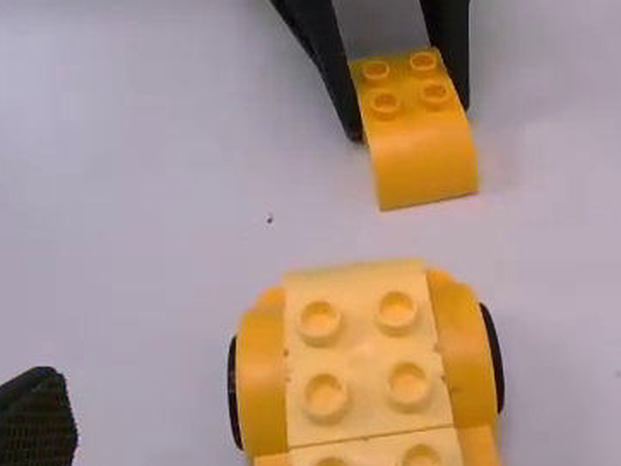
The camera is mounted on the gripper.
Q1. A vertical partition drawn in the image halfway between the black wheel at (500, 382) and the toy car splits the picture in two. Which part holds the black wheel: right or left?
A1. right

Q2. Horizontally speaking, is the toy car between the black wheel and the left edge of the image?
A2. yes

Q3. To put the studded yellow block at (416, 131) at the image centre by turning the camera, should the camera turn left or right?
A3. right

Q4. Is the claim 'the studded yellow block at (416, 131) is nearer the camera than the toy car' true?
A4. no

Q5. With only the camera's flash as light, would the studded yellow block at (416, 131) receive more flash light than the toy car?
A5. no

